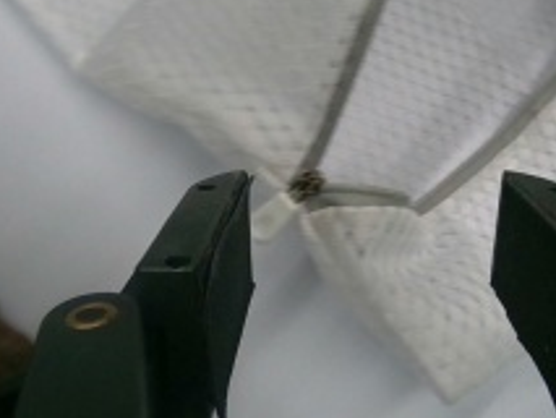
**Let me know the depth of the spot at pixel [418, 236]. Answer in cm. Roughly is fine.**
approx. 20 centimeters

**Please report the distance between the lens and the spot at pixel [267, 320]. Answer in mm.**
approx. 209 millimeters

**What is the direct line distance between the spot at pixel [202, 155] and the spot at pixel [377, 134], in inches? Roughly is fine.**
approx. 3 inches

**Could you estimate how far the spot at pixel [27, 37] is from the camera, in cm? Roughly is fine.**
approx. 24 centimeters

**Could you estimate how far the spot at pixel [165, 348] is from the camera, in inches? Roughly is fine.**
approx. 3 inches

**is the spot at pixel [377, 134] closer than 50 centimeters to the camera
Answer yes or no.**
yes

